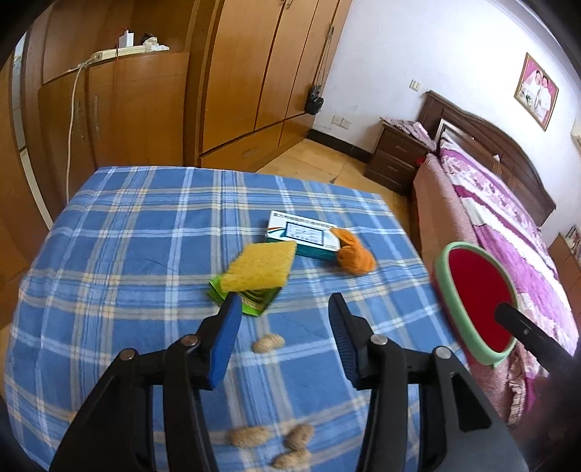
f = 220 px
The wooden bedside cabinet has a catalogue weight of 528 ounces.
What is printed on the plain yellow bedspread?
It isn't plain yellow; it's purple, pink and white patterned.

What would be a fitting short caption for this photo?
Robot grippers over a cluttered bedroom table

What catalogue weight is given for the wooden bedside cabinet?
The bedside cabinet's catalogue weight is 528 ounces.

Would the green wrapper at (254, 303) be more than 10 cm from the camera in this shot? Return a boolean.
true

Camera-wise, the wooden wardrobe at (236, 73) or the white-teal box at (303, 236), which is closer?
white-teal box

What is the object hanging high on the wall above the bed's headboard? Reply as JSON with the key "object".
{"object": "framed picture"}

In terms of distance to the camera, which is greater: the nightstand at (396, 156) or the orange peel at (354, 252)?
nightstand

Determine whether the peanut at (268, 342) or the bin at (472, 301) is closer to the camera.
peanut

